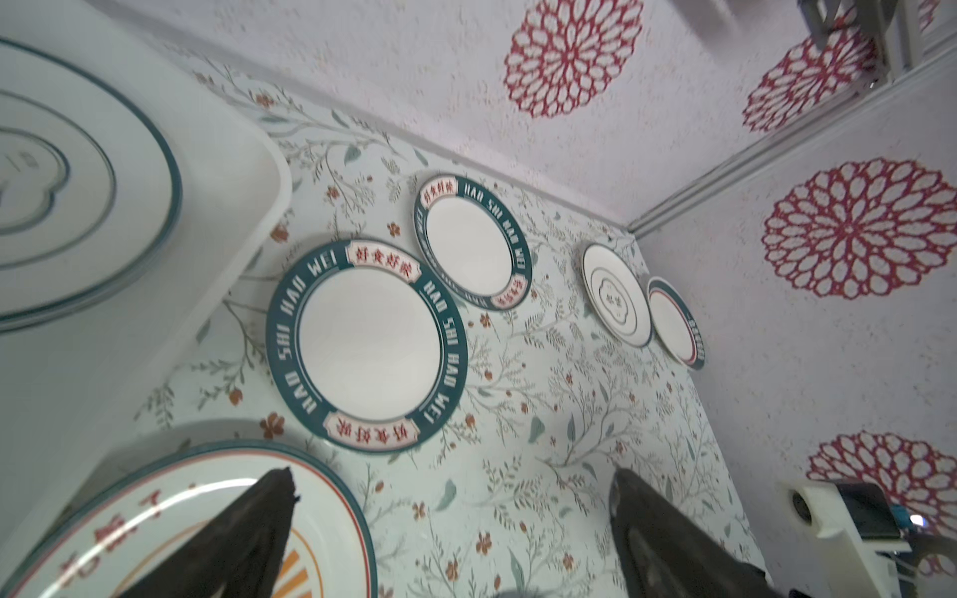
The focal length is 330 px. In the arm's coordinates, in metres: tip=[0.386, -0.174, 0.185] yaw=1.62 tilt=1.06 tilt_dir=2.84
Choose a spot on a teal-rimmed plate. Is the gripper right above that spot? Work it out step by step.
Teal-rimmed plate: at (137, 522)
Where the gripper would land: (309, 490)
Error right in the picture ≈ -0.085 m
Error up in the picture ≈ -0.014 m
Picture right, in the arm's axes = (cos(yaw), sin(yaw)) = (cos(1.62), sin(1.62)) = (-0.049, 0.999)
Picture up, in the arm's axes = (-sin(yaw), cos(yaw)) = (-0.999, -0.049)
Move = error right × picture right + error up × picture up = -0.085 × (-0.049, 0.999) + (-0.014) × (-0.999, -0.049) = (0.018, -0.084) m
Goal = tip + move = (0.386, -0.174) + (0.018, -0.084) = (0.404, -0.258) m
Length of the move = √(0.018² + (-0.084)²) = 0.086 m
Lined up (within 0.02 m)? 0.086 ≥ 0.02, so no
